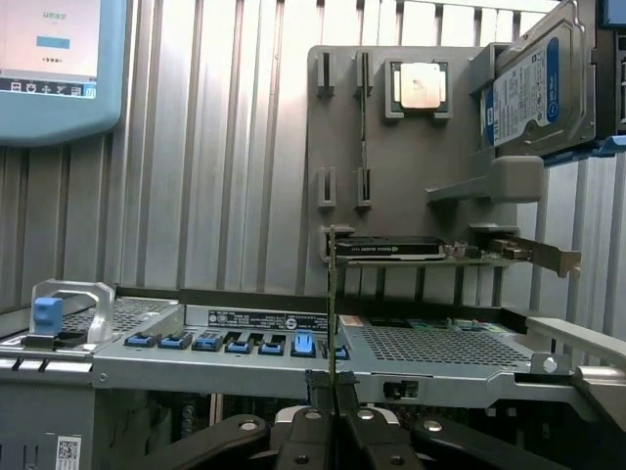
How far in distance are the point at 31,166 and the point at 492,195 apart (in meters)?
0.41

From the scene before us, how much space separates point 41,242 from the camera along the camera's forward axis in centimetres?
37.0

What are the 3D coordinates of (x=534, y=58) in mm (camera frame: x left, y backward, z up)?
(-166, -285, 136)

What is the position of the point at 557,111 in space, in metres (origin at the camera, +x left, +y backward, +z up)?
(-0.168, -0.262, 0.088)

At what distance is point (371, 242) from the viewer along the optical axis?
1.030 ft

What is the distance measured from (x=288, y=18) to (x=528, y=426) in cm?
45.5

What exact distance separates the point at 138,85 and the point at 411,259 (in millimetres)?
308

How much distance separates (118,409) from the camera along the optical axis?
0.25m

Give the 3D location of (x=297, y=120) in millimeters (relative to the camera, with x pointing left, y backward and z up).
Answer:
(14, -381, 117)

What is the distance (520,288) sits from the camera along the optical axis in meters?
0.39

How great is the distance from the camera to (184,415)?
1.180ft

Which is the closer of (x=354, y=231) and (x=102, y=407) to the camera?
(x=102, y=407)

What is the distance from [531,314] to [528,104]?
18.6 cm

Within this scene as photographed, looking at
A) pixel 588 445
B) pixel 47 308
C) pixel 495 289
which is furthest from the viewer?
pixel 495 289

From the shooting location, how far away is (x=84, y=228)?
37.4 centimetres

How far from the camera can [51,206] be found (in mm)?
372

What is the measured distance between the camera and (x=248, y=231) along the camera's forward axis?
382mm

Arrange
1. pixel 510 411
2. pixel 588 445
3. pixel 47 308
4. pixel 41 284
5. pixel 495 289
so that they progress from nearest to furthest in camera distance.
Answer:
pixel 47 308 → pixel 41 284 → pixel 588 445 → pixel 510 411 → pixel 495 289

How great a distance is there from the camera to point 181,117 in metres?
0.38

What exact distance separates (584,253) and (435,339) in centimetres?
21.6

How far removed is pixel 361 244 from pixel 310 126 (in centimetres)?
13.8

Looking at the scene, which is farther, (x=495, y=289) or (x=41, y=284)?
(x=495, y=289)

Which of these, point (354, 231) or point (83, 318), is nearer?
point (83, 318)
